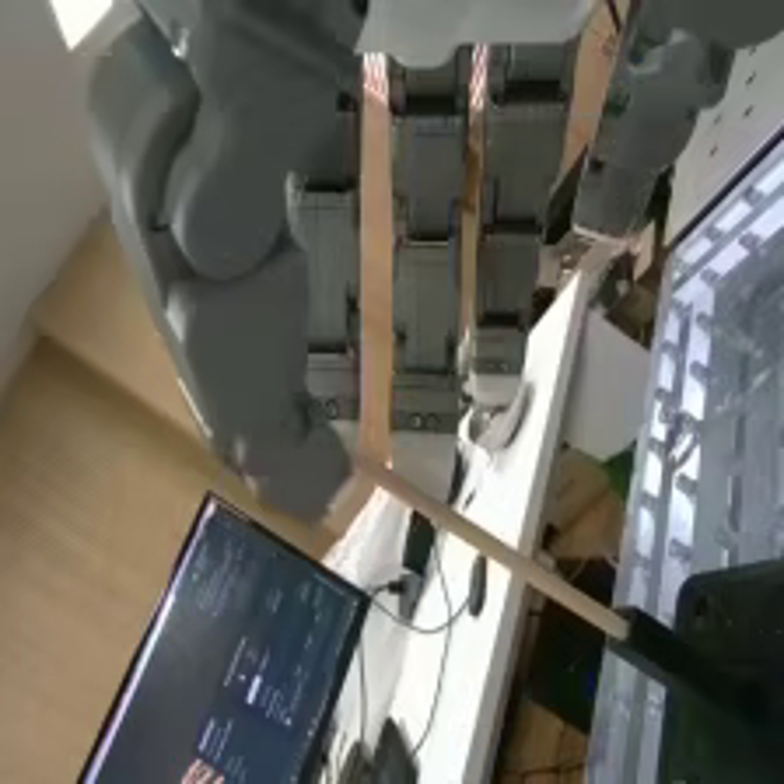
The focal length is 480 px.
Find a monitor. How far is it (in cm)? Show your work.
Pixel: (239, 673)
Edge pixels: (146, 639), (327, 721)
Apparent span = √((327 − 146)² + (721 − 639)²) = 199 px
True span ≈ 32.3 cm
Depth = focal length × true span ÷ apparent span = 480 × 32.3 ÷ 199 = 77.9 cm
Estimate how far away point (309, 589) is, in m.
0.828
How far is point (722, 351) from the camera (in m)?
0.238
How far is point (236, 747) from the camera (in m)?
0.761
